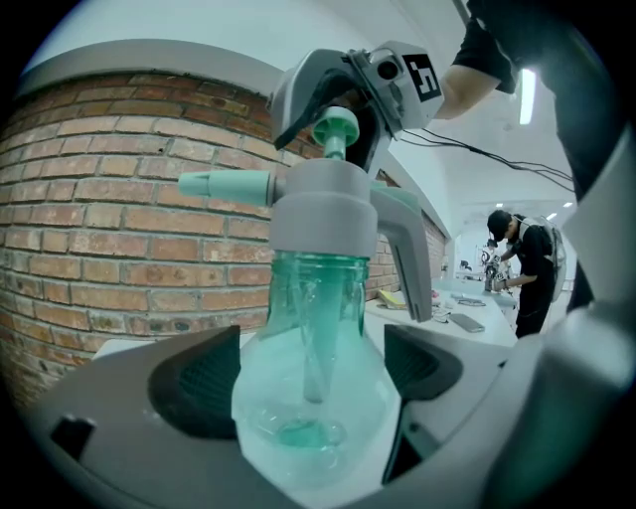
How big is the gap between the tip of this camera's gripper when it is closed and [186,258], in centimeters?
33.4

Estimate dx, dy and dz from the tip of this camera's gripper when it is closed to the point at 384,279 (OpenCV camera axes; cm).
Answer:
(35.9, 8.5, 66.7)

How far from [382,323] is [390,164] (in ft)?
2.299

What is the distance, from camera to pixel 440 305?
0.569 m

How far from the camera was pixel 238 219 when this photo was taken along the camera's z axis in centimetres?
33.6

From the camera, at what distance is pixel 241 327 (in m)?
0.341

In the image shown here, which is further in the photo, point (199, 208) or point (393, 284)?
point (393, 284)

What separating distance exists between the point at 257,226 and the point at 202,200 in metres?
0.147

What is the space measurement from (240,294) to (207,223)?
0.616 feet

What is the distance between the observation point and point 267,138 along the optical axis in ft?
1.195

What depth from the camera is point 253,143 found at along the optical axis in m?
0.342

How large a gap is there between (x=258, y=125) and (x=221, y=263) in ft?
1.322

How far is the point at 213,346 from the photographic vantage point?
0.066 m

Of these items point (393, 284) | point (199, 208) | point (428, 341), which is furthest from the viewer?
point (393, 284)

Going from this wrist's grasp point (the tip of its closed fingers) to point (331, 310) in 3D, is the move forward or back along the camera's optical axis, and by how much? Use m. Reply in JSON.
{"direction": "back", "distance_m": 0.028}

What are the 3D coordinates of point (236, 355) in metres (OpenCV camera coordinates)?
(-0.056, 0.070, 0.086)

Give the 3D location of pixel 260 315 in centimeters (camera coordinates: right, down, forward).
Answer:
(-15.0, 16.4, 37.4)

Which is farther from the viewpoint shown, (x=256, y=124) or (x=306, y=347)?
(x=256, y=124)

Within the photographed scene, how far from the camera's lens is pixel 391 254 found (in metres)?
0.820

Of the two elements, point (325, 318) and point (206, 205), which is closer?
point (325, 318)

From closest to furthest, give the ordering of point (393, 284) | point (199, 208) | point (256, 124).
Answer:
1. point (199, 208)
2. point (256, 124)
3. point (393, 284)

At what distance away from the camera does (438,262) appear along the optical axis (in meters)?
1.889

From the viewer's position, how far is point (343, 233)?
81 mm

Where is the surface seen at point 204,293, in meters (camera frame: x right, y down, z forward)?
(-0.256, 0.089, 0.290)

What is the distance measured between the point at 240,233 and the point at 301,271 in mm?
320

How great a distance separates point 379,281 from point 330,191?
0.757 metres

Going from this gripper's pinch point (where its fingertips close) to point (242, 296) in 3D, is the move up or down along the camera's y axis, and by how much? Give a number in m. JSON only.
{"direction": "down", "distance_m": 0.052}
